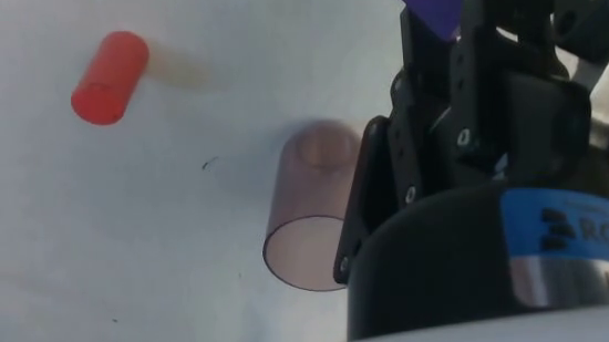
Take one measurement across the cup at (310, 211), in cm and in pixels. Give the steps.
Physical size ~ 11.2 cm
Edges: (301, 288), (321, 121)
Apparent size = sqrt((321 - 301)**2 + (288 - 121)**2) = 168 px
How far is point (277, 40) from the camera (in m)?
0.42
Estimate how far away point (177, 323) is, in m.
0.60
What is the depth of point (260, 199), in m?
0.51
